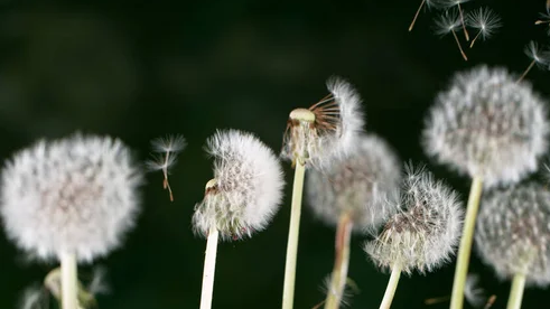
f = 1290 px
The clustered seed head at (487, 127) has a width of 1.3 in.
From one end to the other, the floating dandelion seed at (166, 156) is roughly 0.7 in.
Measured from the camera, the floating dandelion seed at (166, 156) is 14.3 in away.
